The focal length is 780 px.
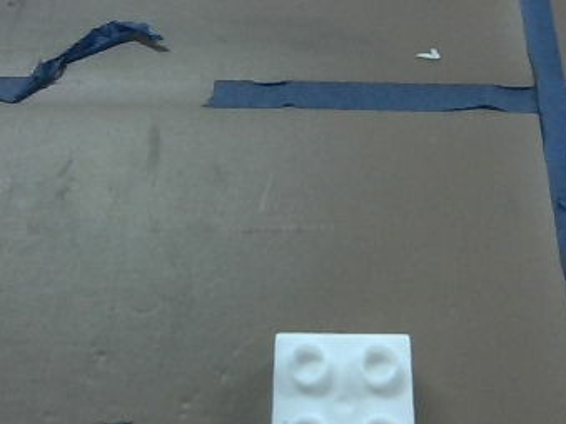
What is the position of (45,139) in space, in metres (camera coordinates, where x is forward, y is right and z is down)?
(0.232, -0.070, -0.022)

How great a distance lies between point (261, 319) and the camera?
206 millimetres

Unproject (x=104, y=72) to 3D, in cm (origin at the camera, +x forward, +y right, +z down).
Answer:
(24.2, -5.6, -4.4)

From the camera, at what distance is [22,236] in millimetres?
219

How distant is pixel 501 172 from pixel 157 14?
121mm

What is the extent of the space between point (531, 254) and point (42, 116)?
149 mm

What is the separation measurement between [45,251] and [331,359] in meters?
0.088

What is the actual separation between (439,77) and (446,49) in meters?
0.012

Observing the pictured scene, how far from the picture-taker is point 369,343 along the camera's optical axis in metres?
0.179

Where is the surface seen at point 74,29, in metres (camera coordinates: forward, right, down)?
(0.250, -0.067, -0.059)

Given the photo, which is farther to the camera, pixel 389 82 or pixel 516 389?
pixel 389 82

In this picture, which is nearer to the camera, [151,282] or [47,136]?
[151,282]

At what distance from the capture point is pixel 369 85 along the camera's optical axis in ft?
0.779

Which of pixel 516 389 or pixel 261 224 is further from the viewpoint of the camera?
pixel 261 224

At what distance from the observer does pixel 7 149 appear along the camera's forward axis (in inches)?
9.10

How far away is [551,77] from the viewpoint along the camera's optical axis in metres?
0.237

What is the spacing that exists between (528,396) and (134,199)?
0.118 meters

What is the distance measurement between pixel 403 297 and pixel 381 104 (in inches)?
2.44

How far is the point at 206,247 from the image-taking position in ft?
0.707

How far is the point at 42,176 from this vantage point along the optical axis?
8.93 inches

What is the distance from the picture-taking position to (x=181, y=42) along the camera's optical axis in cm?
24.7
